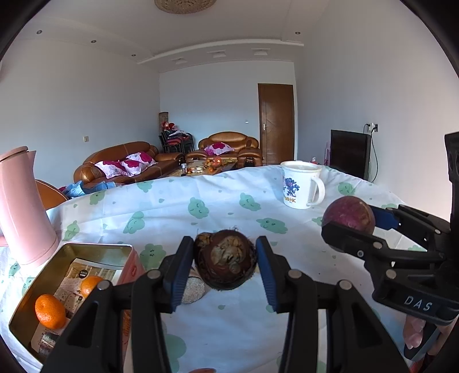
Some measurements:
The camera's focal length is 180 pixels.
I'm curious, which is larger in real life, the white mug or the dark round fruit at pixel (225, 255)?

the white mug

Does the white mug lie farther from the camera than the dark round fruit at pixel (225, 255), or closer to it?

farther

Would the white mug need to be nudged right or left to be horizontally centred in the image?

left

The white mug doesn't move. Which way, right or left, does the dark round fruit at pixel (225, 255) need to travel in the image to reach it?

right

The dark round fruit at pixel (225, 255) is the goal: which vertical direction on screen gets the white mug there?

down

